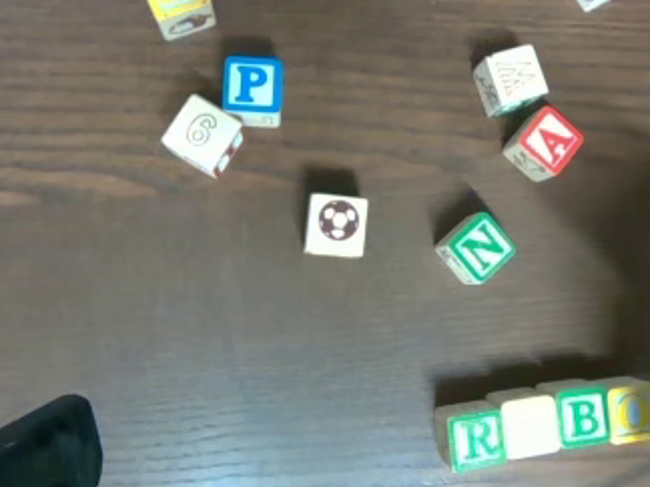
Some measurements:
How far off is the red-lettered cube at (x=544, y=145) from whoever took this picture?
36.7 cm
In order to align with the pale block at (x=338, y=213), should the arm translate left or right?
left
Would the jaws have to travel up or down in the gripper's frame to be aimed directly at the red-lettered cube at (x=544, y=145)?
down
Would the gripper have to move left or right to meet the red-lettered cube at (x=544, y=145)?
right
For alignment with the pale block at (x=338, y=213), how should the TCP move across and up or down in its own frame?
left: 3.6 cm / down: 8.1 cm
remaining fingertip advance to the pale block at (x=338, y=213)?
23.2 cm
